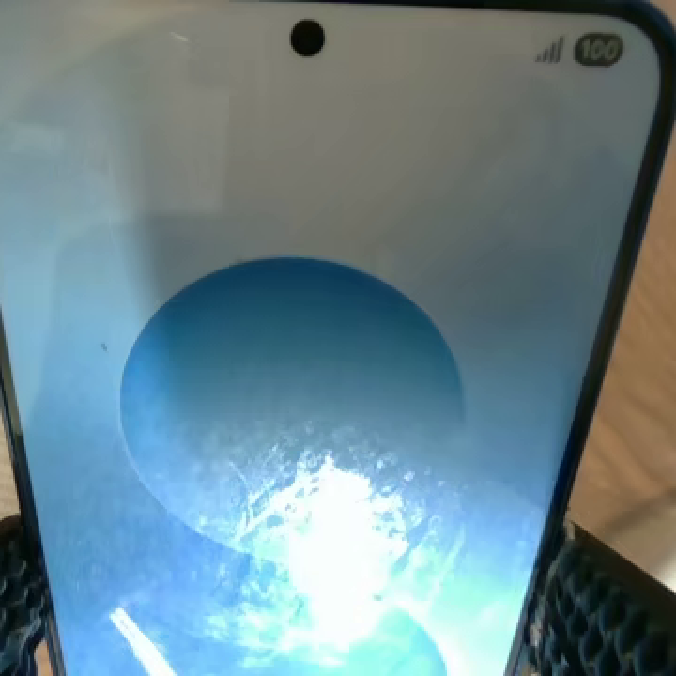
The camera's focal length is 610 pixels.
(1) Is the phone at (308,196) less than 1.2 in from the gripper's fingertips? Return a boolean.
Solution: false
